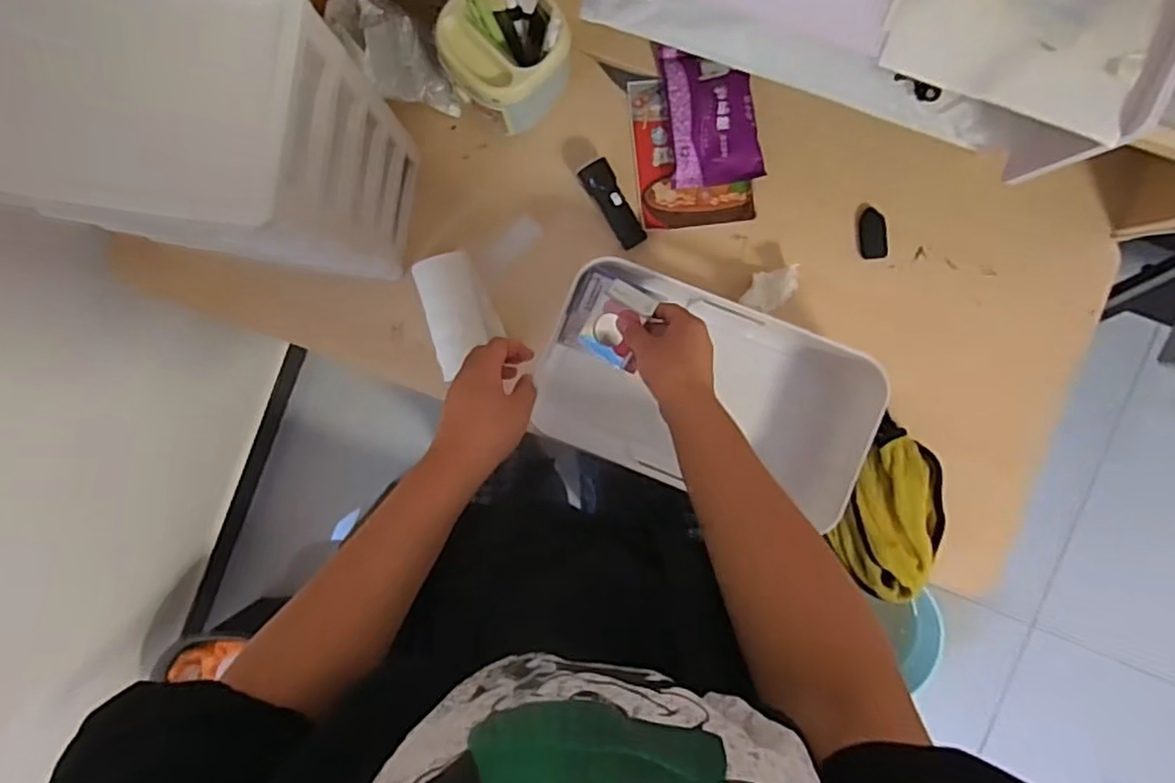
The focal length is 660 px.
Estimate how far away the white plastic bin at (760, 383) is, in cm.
63.7
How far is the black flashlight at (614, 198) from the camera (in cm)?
66.9
